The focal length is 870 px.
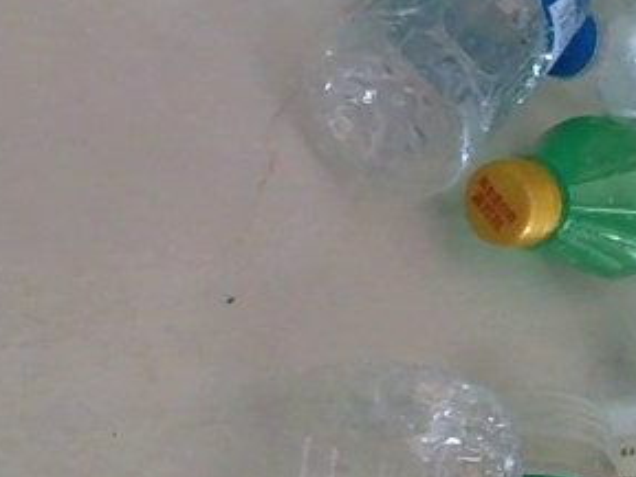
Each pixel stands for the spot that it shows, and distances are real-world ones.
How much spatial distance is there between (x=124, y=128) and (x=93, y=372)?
0.233 ft

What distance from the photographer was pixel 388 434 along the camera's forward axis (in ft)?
0.716

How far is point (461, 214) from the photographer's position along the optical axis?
0.334 m

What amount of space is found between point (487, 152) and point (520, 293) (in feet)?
0.187

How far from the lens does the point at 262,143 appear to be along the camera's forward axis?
282 mm

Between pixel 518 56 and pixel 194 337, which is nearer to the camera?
pixel 194 337

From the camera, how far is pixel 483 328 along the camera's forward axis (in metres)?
0.325

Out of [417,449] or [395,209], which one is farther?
[395,209]

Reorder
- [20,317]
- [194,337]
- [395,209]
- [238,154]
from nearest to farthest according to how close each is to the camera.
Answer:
[20,317]
[194,337]
[238,154]
[395,209]

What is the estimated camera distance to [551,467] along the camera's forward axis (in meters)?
0.274

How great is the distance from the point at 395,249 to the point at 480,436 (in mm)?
96

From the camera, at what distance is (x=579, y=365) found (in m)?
0.355

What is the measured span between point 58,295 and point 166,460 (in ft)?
0.169

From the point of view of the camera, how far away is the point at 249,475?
0.811 feet

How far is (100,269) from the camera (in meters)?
0.233

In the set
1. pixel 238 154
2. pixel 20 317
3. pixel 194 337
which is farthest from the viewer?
pixel 238 154

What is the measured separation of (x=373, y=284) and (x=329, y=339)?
2.9 centimetres

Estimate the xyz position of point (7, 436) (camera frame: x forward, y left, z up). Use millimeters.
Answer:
(207, 74, -47)

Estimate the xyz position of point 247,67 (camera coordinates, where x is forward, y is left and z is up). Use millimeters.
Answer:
(287, 24, 58)

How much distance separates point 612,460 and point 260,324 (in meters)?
0.118

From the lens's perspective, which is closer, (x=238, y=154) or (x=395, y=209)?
(x=238, y=154)

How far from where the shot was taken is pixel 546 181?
297mm

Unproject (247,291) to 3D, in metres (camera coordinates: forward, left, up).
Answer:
(0.263, 0.022, -0.015)
